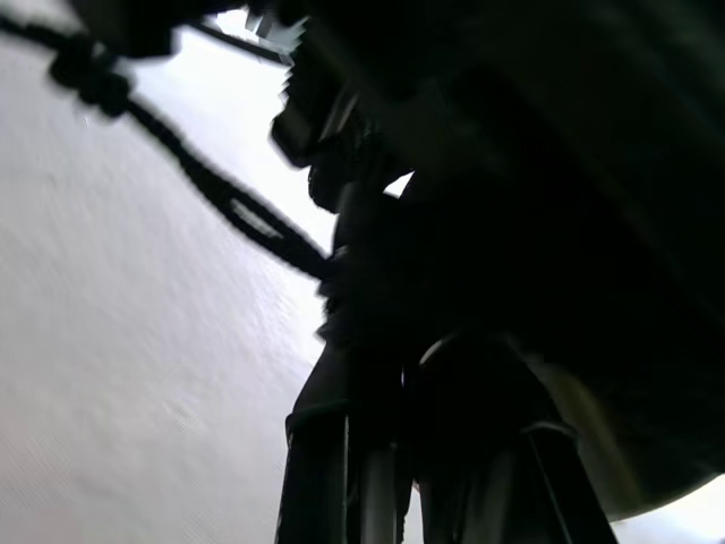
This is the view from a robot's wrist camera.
- Work out how far the surface at <382, 453> is from the camera's viewpoint. [mm]
- In camera coordinates, the surface at <382, 453> has a depth of 61 mm.
- what depth is the surface at <502, 40> at
[mm]
- The z-distance from the camera to the surface at <502, 40> is 49 mm.
- Tell me the distance from the camera to the surface at <351, 313>. [mm]
- From the lens, the surface at <351, 313> is about 71 mm away.
- is the surface at <655, 204> further away than 70 mm from cam
- No
- Would the surface at <535, 408> be more than 200 mm from the camera in this shot?
- No
